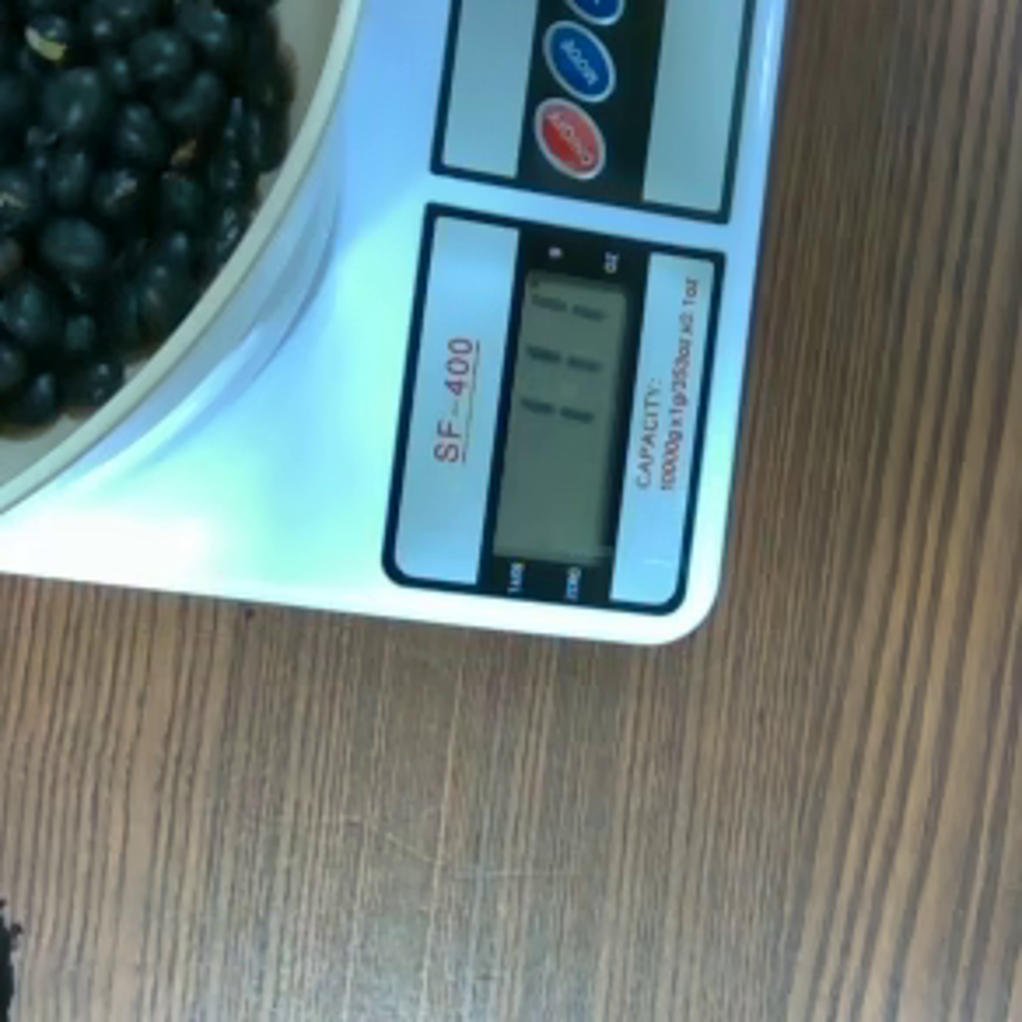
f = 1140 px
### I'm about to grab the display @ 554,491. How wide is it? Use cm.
1.9 cm

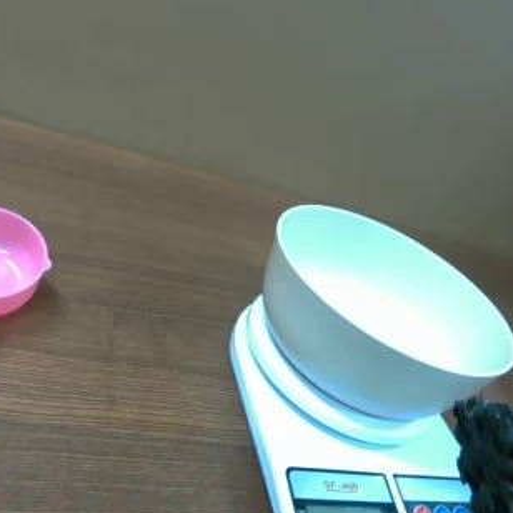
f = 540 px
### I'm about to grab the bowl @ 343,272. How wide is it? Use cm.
13.4 cm

